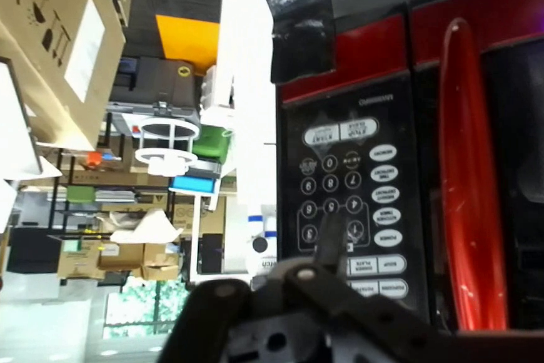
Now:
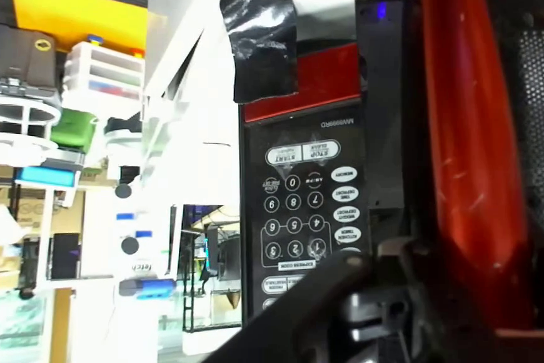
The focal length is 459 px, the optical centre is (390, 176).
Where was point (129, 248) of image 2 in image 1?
[259, 247]
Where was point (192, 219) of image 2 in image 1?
hidden
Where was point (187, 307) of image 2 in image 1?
hidden
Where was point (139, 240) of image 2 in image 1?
[268, 239]
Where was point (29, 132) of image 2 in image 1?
[175, 146]
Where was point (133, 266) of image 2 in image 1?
[263, 263]
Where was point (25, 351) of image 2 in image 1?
hidden
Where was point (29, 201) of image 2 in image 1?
[183, 206]
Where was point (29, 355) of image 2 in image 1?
hidden
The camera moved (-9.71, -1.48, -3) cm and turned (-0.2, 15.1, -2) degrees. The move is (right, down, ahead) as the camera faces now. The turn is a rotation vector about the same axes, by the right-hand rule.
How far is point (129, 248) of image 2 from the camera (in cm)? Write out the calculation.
Same point in image 1: (259, 247)
Lens distortion: small
With the camera's turn undone = (259, 247) rotated by (0.2, -15.1, 2) degrees = (111, 247)
Disparity in x = 111 − 129 = -18 px
Pixels from centre = 111 − 390 = -279 px
Depth = (focal length × move right − pixels from centre × move ahead) ÷ disparity = (459 × (-9.71) − (-279) × (-3)) ÷ (-18) = (-4456.89 − 837) ÷ (-18) = -5293.89 ÷ (-18) = 294.1 cm
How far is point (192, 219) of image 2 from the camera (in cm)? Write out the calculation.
Same point in image 1: hidden, so can't triangulate
Estimated depth ≈ 361.9 cm
